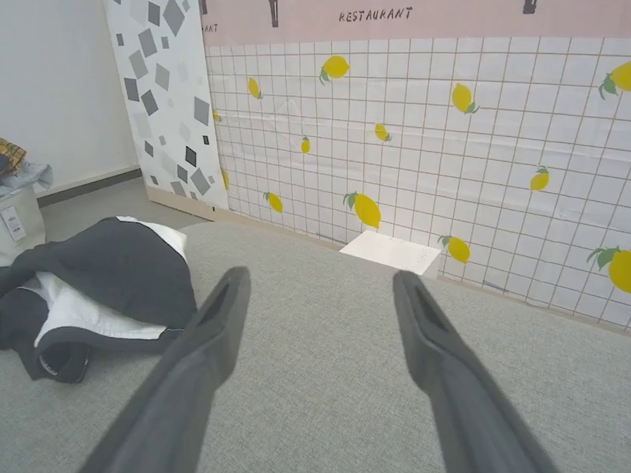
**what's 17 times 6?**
it's 102

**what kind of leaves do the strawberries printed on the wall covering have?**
they're lemons, with green leaves

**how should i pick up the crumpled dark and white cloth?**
pinch a raised fold and lift gently

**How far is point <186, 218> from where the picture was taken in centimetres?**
152.5 cm

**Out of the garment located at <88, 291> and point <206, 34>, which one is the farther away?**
point <206, 34>

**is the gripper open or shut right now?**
it's open, with a wide gap between the two fingers.

